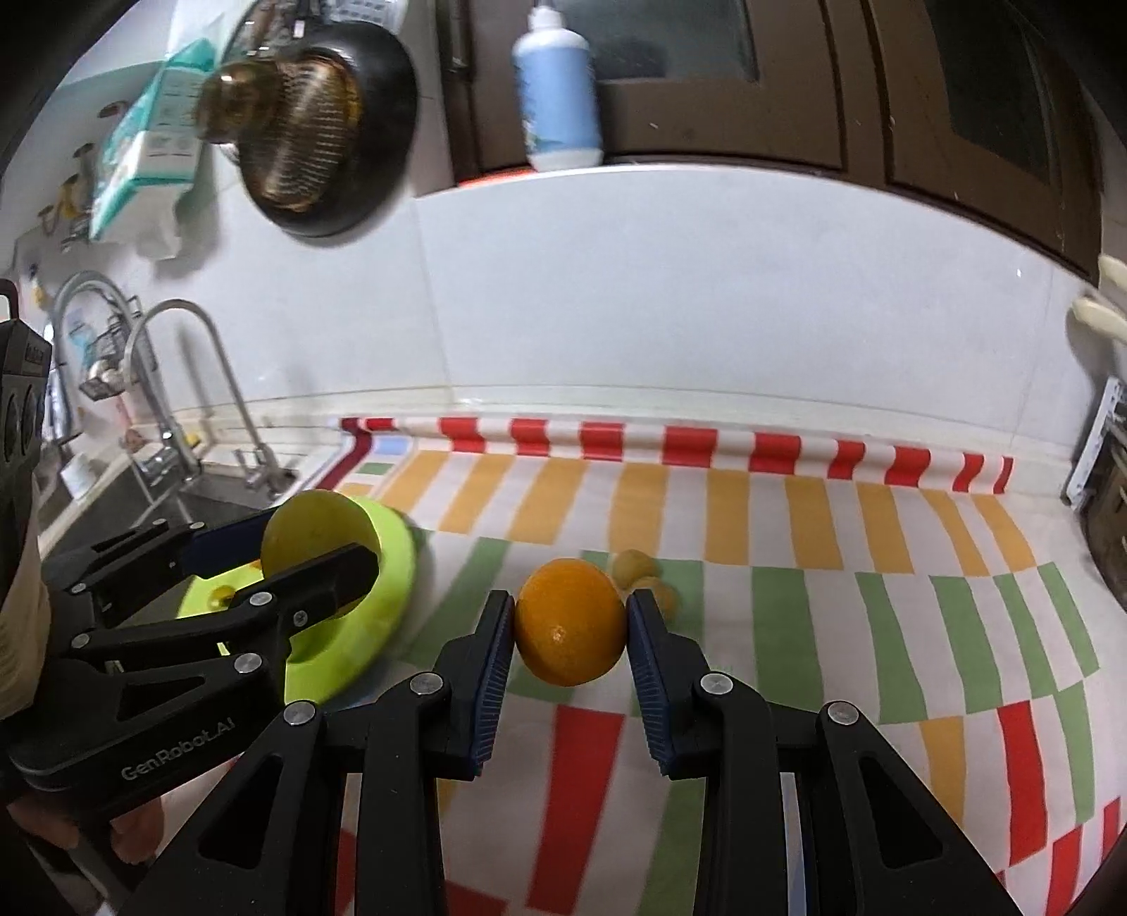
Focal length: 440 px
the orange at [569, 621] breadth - 0.030 m.
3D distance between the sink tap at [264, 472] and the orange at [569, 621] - 0.456 m.
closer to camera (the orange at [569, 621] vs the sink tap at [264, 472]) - The orange.
